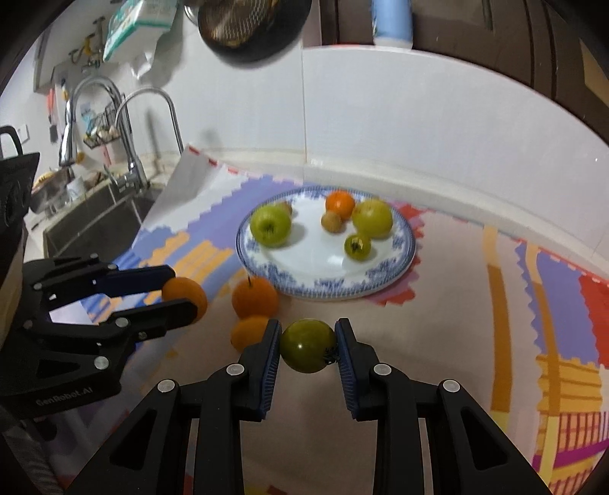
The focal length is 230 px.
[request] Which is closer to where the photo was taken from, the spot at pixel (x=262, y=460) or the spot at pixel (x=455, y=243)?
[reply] the spot at pixel (x=262, y=460)
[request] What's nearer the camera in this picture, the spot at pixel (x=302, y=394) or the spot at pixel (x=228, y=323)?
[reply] the spot at pixel (x=302, y=394)
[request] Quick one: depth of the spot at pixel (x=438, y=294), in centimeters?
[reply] 21.6 cm
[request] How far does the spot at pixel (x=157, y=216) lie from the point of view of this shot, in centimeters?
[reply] 36.7 cm
